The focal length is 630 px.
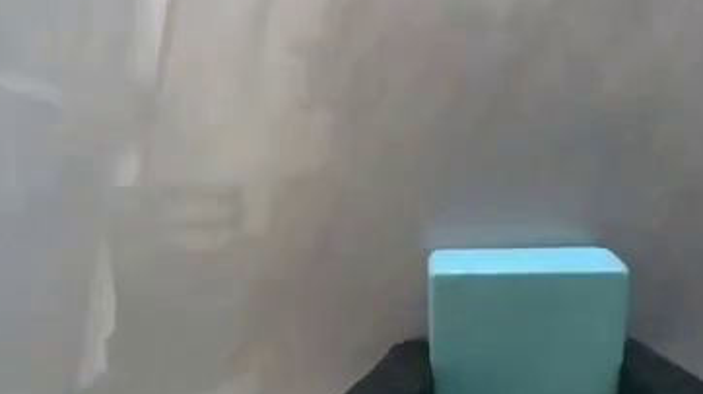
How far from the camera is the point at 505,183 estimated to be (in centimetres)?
9.8

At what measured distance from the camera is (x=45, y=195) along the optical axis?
0.342 feet

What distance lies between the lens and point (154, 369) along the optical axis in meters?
0.11

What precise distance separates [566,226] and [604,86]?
2.2 centimetres

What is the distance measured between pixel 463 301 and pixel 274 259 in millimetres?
32

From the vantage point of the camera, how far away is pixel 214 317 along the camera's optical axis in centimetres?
10.5

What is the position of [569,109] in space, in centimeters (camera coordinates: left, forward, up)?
(-3.4, 9.6, 1.4)

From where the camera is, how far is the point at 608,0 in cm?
9.3

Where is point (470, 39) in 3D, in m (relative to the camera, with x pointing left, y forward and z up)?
(-0.018, 0.095, 0.023)

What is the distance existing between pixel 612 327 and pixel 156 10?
0.264 feet

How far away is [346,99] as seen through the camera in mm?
98

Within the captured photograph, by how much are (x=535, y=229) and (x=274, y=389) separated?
0.05 meters

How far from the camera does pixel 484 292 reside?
0.09 m

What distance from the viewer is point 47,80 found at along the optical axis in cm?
10.1

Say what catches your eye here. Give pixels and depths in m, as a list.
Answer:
- upright light-teal rectangular block [523, 391]: 0.089 m
